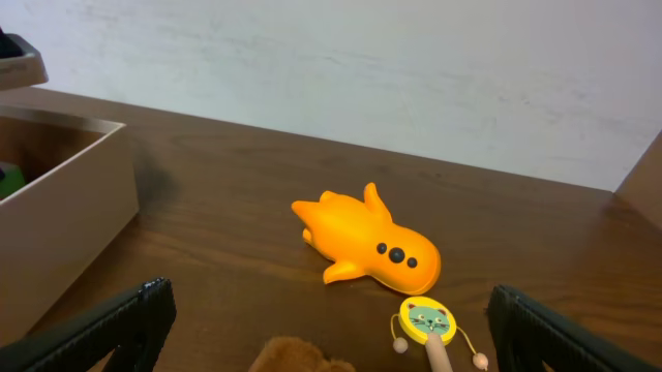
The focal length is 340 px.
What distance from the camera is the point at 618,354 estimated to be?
6.0 centimetres

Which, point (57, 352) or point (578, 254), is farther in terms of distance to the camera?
point (578, 254)

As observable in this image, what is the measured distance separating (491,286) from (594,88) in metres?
0.428

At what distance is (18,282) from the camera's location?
0.218 metres

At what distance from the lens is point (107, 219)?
0.977 feet

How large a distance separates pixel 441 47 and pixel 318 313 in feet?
1.487

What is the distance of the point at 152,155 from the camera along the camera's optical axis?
474 mm

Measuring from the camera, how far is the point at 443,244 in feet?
1.343

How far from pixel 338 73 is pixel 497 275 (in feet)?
1.265

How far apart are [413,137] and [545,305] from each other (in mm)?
349

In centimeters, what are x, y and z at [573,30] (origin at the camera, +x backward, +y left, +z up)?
(-51.4, -38.0, 23.9)

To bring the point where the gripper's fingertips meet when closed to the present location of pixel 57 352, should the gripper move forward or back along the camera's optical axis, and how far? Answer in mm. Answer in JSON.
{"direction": "back", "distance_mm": 35}

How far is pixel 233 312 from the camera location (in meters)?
0.281

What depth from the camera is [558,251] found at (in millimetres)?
434

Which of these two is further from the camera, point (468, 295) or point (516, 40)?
point (516, 40)

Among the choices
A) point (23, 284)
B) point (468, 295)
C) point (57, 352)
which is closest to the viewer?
point (57, 352)

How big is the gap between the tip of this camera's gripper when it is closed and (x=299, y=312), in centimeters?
21.4

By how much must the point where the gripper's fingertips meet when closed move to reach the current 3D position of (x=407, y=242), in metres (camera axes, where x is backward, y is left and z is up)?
(-0.204, -0.071, -0.017)

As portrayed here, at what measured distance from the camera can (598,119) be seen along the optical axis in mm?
579

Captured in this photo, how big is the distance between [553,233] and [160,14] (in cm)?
68.1

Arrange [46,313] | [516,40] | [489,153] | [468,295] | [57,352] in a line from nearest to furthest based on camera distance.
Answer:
1. [57,352]
2. [46,313]
3. [468,295]
4. [516,40]
5. [489,153]

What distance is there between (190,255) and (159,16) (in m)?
0.418

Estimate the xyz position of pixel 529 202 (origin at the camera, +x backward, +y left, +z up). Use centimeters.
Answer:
(-54.2, -32.7, -2.8)

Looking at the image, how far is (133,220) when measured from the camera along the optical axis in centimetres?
35.4

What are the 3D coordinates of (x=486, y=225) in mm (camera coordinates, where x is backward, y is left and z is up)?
(-460, -218, -57)

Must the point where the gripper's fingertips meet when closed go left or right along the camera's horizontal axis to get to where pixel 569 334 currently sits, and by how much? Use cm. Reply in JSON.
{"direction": "right", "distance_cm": 4.9}
